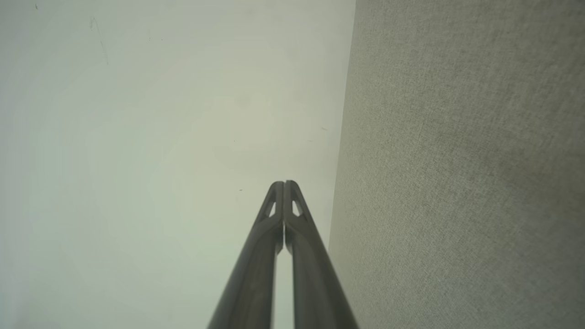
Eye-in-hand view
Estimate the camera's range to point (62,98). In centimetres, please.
43.8
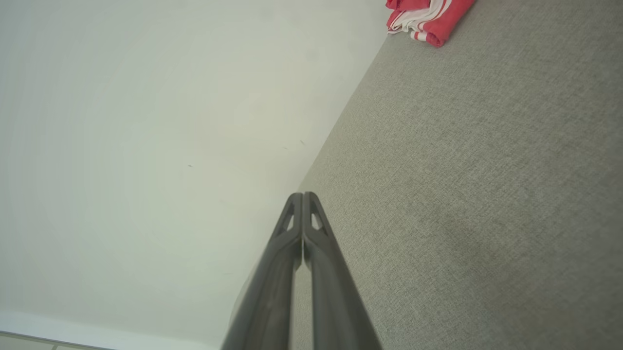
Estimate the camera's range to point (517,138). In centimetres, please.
14.8
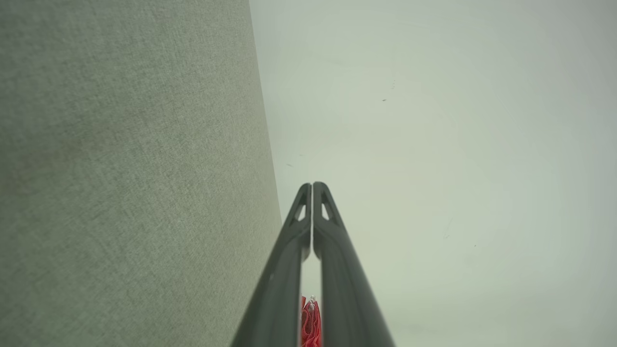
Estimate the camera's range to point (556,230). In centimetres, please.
48.2
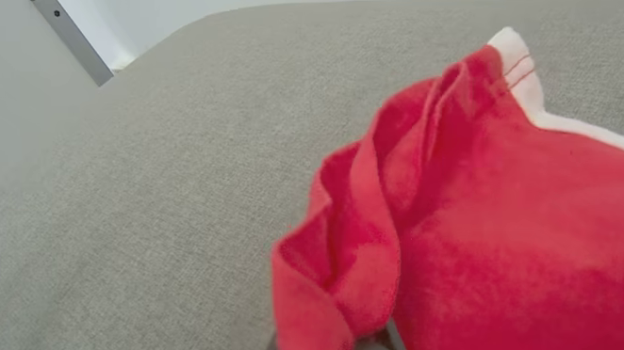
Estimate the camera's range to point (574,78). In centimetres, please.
22.9
